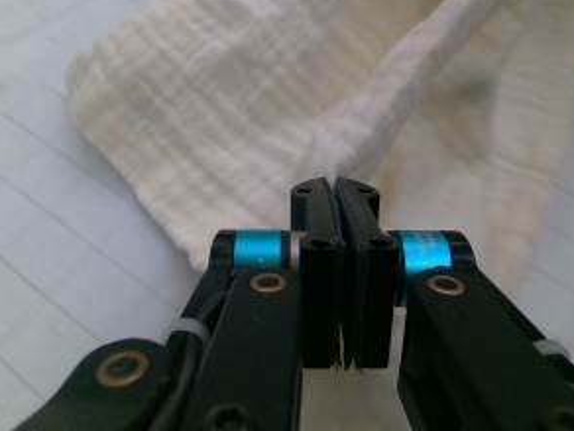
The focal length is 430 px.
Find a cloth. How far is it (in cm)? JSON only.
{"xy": [284, 69], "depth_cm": 17.4}
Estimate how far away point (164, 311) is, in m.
0.13
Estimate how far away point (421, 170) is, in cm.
16.2
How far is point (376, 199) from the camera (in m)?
0.10
